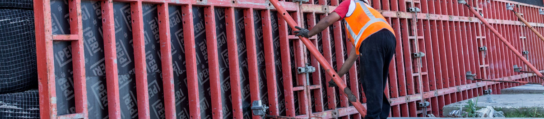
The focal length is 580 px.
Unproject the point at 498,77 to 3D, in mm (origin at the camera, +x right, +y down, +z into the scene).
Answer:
(4600, 360, 11507)

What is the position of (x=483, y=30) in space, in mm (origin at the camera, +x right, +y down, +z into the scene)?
(4226, -585, 11343)

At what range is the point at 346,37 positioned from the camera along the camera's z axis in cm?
751

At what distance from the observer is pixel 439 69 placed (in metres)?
9.26

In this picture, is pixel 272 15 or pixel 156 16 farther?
pixel 272 15

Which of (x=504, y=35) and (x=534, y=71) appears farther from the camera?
(x=504, y=35)

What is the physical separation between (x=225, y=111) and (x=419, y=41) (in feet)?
14.4

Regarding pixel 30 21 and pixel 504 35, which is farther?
pixel 504 35

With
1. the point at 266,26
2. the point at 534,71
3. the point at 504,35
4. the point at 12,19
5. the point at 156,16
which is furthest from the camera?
the point at 504,35

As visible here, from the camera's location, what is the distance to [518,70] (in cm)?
1224

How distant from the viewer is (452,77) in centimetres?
975

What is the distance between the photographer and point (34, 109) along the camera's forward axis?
433cm

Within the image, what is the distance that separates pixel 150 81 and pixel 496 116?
4.53m

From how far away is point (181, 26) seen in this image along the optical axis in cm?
532

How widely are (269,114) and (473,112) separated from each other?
2.94 m

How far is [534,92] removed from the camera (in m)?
9.71

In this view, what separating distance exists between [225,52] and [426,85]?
4.16m

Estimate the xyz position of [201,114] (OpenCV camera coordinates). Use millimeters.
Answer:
(-654, 507, 5464)

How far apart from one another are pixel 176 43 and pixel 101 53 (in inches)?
28.9

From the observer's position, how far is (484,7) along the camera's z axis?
11.7 m

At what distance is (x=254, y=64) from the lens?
586 cm

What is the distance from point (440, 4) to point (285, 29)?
4.81 m

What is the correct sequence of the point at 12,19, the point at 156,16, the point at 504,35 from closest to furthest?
the point at 12,19, the point at 156,16, the point at 504,35
